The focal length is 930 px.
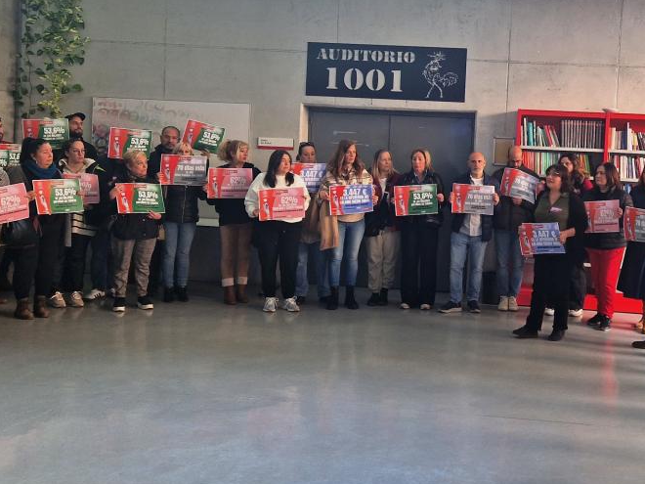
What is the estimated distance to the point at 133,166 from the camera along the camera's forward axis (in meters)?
7.97

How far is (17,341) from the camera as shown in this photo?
6769 millimetres

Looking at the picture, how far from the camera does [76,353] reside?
6427 millimetres

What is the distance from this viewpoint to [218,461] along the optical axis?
4215 millimetres

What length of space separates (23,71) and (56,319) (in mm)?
3711

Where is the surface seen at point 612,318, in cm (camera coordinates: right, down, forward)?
(269, 71, 842)

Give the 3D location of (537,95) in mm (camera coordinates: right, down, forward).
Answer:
(2229, -1530, 9504)

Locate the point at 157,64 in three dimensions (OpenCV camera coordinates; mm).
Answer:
(-1730, -1886, 10109)

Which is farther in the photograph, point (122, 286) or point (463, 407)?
point (122, 286)

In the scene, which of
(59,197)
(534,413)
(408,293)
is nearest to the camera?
(534,413)

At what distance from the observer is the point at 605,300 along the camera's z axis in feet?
26.1

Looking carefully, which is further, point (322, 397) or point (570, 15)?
point (570, 15)

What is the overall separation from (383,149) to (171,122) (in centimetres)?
227

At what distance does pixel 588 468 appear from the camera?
164 inches

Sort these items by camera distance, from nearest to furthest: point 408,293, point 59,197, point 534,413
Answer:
1. point 534,413
2. point 59,197
3. point 408,293

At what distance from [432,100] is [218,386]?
509 centimetres

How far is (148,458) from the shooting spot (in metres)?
4.25

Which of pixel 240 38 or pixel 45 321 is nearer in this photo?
pixel 45 321

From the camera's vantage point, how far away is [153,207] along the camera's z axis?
801 cm

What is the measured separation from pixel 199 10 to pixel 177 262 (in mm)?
2938

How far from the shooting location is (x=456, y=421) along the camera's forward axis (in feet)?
16.1

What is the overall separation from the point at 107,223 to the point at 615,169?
14.3 ft

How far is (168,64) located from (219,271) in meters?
2.27
